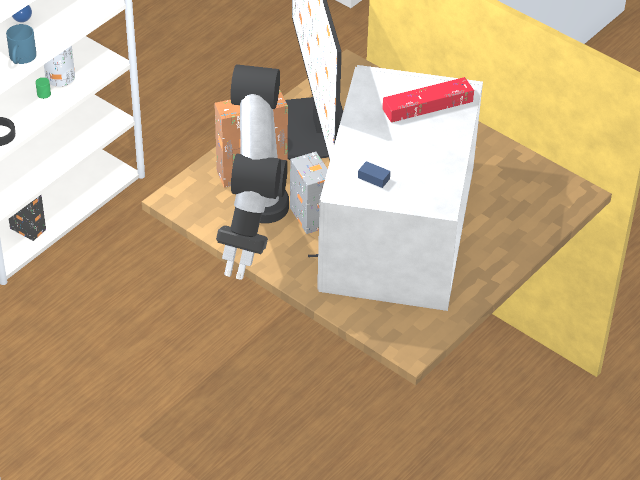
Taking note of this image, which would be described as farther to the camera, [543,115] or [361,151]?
[543,115]

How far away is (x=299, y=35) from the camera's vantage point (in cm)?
426.9

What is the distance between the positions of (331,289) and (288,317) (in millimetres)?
996

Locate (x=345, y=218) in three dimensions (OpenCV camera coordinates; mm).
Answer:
(55, -46, 3690)

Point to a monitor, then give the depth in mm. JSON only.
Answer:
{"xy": [324, 79], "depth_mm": 3937}

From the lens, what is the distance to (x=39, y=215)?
4980 mm

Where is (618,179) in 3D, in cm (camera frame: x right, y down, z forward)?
(73.3, -14.8, 422.2)

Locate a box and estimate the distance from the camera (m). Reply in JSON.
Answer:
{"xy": [307, 189], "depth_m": 3.893}

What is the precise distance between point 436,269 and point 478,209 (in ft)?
1.196

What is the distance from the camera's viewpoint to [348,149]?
12.426 feet

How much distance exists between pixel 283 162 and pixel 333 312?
0.381 m

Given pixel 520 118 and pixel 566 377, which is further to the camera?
pixel 566 377

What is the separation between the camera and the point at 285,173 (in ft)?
13.057

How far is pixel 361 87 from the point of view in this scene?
393.6 cm

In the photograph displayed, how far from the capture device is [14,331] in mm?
4784

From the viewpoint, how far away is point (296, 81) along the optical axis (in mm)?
5561

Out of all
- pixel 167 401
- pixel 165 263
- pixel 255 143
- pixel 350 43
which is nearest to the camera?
pixel 255 143

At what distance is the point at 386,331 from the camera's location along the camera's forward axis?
12.430 feet

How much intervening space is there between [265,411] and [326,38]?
3.925 feet
